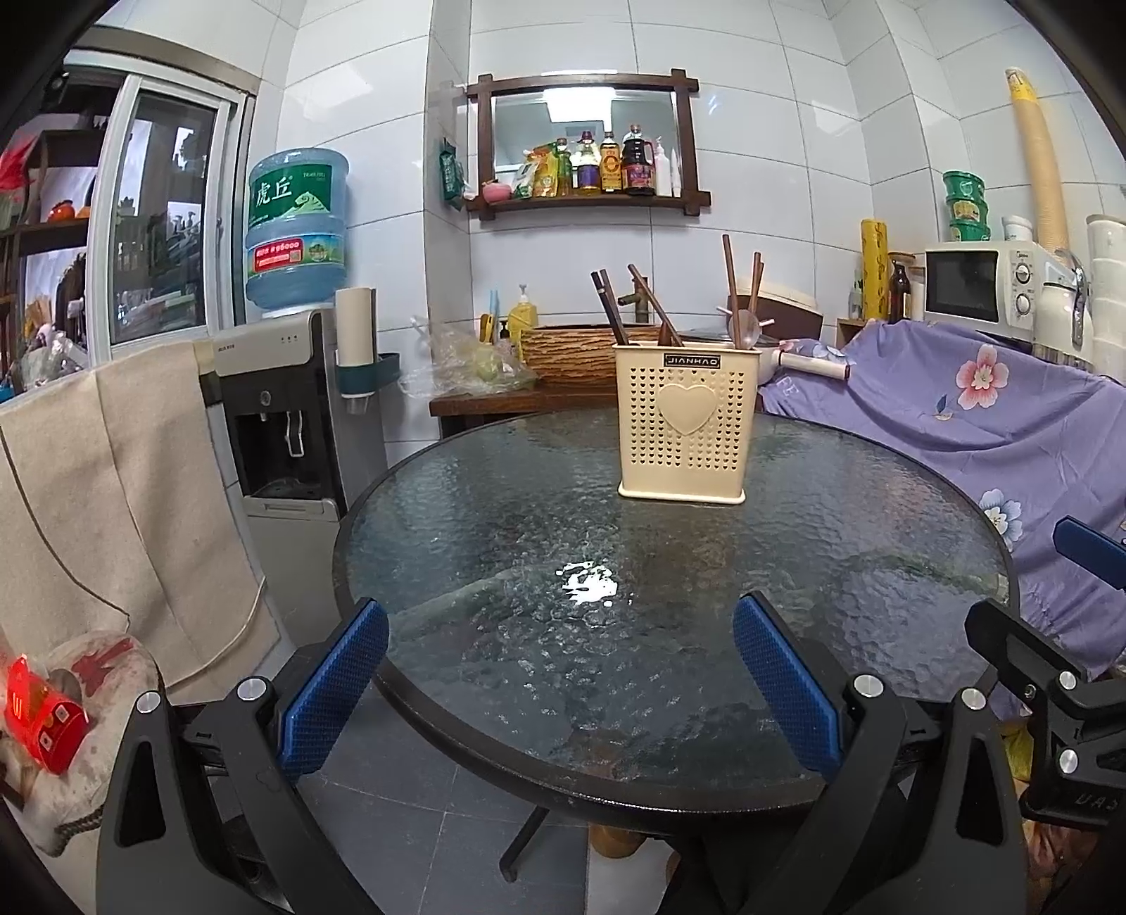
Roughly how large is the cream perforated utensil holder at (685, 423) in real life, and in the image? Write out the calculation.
True size ≈ 12.9 cm
Edges: (619, 419), (751, 425)
Size in pixels = √((751 - 619)² + (425 - 419)²) = 132 px
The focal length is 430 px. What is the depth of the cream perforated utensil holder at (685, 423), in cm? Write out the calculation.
Distance = focal length × true size / size in pixels = 430 × 12.9 / 132 = 42.0 cm
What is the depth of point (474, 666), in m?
0.237
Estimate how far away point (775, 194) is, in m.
1.121
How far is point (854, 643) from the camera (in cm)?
21.9
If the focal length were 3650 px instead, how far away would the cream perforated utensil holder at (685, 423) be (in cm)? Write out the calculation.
Distance = focal length × true size / size in pixels = 3650 × 12.9 / 132 = 356.7 cm
